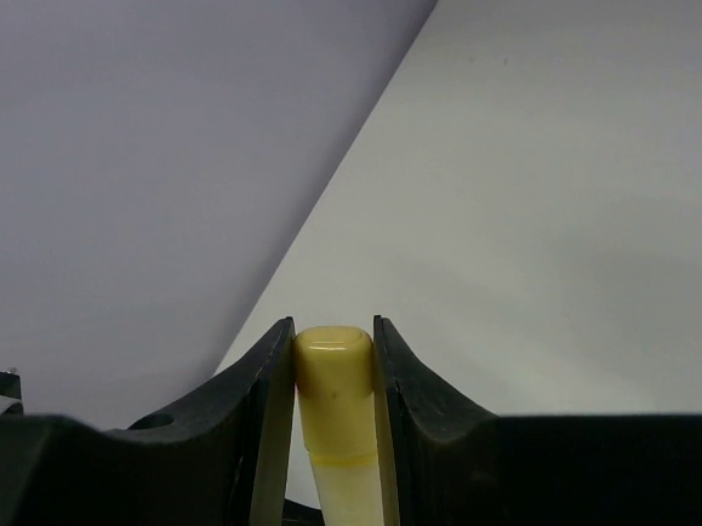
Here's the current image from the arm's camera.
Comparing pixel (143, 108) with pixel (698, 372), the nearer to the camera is pixel (698, 372).
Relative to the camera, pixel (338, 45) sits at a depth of 60.6cm.
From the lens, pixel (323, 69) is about 60.5cm away.
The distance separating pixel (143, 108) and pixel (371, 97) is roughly 29.0cm.
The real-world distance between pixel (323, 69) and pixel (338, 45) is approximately 3.7cm.
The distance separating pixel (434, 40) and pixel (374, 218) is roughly 24.8cm.
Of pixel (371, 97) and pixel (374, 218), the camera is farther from pixel (371, 97).
